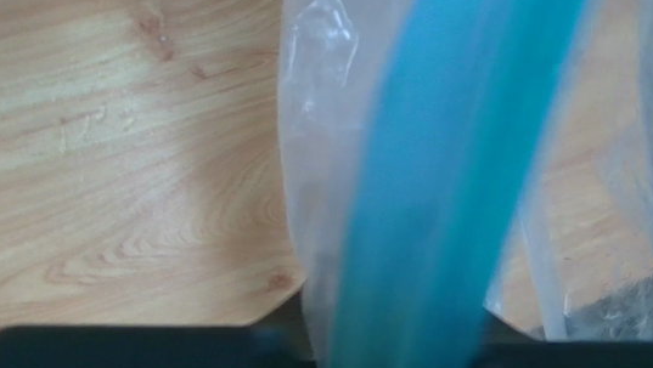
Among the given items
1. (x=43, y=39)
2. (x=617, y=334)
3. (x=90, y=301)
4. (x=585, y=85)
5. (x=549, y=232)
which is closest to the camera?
(x=43, y=39)

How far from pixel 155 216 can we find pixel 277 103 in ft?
0.326

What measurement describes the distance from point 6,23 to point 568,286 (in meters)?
0.414

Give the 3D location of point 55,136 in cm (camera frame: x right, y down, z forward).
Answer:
(-14.8, -2.6, 30.5)

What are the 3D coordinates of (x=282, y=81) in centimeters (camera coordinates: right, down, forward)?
(-2.6, -6.2, 32.1)

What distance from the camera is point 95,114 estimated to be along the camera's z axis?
306 mm

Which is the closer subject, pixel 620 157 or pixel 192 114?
pixel 192 114

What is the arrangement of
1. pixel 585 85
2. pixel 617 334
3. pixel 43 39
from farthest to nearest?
pixel 617 334 → pixel 585 85 → pixel 43 39

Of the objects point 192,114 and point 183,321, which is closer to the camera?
point 192,114

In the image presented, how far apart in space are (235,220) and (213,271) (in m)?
0.036

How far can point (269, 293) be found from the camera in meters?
0.355

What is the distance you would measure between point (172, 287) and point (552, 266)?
10.98 inches

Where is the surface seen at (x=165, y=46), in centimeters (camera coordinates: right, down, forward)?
(-8.9, -7.8, 30.4)

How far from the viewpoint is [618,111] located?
1.230 ft

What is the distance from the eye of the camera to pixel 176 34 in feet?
0.996

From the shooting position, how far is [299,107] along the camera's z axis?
326 millimetres

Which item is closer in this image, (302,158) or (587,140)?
(302,158)

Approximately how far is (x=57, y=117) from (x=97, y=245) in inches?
3.03

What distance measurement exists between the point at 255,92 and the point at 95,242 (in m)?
0.128

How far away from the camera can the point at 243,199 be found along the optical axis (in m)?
0.335

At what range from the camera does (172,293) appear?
341 millimetres

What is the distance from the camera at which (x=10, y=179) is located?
0.306m

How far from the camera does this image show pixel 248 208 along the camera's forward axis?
1.107ft
